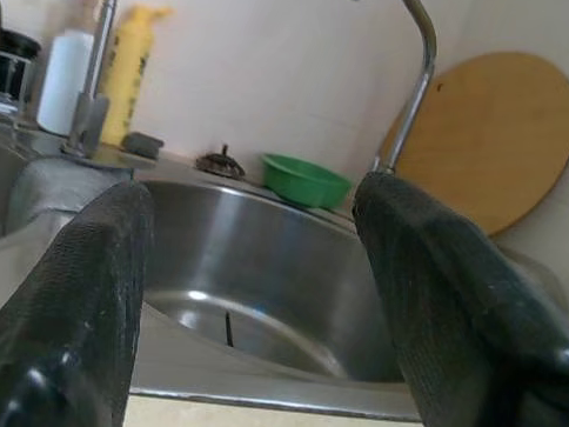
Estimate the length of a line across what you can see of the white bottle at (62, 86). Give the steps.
Physical size ~ 12.9 cm
Opposite edges: (52, 132), (76, 30)
Size in pixels = sqrt((76 - 52)**2 + (132 - 30)**2) = 105 px
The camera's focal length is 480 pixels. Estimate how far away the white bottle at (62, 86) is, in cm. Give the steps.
Depth = focal length * physical size / size in pixels = 480 * 12.9 / 105 = 59.0 cm
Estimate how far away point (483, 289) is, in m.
0.06
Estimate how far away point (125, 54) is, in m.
0.61
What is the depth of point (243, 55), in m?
0.69
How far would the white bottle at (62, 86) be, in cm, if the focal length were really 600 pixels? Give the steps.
Depth = focal length * physical size / size in pixels = 600 * 12.9 / 105 = 73.7 cm
